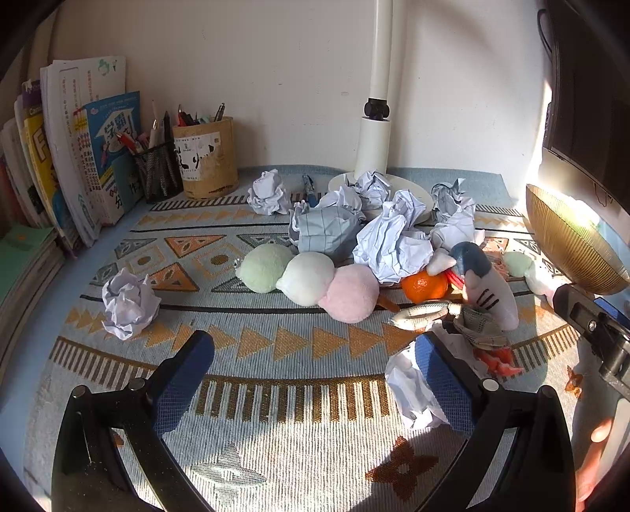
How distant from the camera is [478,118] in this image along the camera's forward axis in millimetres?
323

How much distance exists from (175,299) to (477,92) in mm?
568

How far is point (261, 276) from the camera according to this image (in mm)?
184

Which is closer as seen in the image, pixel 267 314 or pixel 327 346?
pixel 327 346

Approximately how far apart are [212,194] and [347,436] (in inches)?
13.73

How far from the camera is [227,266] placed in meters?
0.227

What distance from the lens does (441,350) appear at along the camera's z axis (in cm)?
8.4

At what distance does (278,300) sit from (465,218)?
0.185 metres

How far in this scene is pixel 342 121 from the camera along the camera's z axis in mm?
354

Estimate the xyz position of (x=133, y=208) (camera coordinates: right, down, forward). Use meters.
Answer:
(-0.320, -0.099, 0.340)

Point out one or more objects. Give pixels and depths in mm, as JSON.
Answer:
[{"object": "mat", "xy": [275, 453], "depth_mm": 106}]

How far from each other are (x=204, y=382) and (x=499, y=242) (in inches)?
15.09

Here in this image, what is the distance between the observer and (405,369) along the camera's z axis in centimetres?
11.9

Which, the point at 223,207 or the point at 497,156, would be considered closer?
the point at 223,207

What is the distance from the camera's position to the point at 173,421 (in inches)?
2.38

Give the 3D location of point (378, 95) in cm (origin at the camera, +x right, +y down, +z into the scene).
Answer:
(9.1, -23.0, 26.7)

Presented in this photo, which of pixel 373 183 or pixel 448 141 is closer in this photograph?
pixel 373 183

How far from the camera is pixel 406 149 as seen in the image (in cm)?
38.3
